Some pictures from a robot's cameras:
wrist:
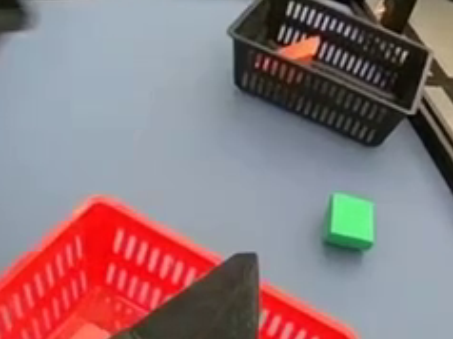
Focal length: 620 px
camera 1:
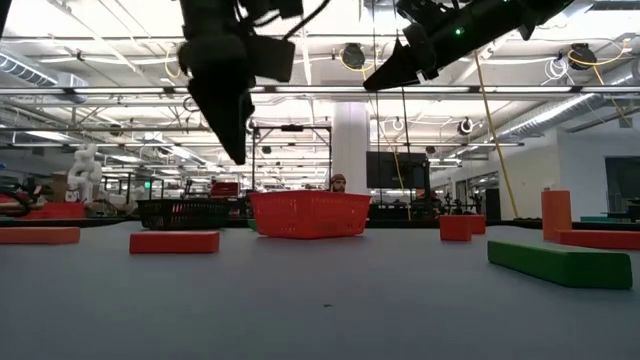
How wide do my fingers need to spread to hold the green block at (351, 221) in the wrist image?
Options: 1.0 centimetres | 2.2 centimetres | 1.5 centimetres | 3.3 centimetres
3.3 centimetres

